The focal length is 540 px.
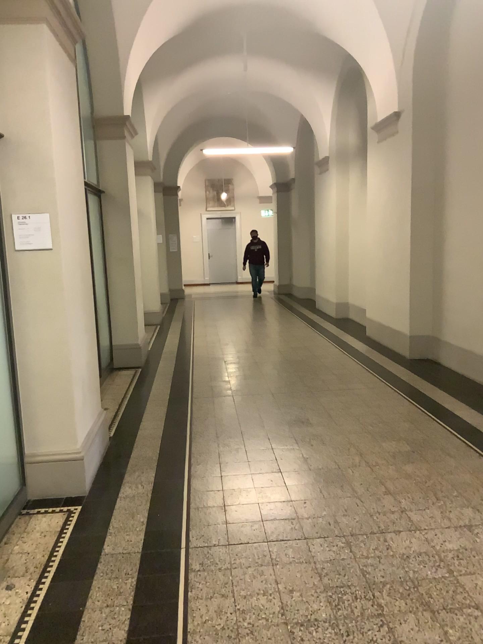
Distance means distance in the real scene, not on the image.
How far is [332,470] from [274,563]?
3.58ft

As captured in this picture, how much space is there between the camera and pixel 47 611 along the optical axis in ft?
7.48

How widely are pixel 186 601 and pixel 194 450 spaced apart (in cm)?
165

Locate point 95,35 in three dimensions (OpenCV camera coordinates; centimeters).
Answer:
(-106, -205, 392)

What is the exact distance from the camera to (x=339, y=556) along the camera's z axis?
260 cm

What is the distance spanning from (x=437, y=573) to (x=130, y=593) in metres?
1.39

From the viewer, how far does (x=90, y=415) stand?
372cm

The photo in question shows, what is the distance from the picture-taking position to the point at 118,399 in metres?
4.65

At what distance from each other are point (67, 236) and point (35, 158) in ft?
1.55

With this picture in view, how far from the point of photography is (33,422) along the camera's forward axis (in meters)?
3.29

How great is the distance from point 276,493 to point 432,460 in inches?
45.2

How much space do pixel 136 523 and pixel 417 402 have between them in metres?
2.87

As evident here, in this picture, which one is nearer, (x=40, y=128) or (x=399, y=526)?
(x=399, y=526)

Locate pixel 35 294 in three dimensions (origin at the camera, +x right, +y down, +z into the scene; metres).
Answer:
(-1.22, -0.12, 3.20)

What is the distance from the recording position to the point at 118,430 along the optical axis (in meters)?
4.40

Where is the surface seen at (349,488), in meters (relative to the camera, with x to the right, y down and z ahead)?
(0.67, 1.06, 3.28)

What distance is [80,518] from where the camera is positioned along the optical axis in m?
3.04

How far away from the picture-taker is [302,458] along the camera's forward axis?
377 centimetres

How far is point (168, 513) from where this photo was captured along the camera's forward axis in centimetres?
305
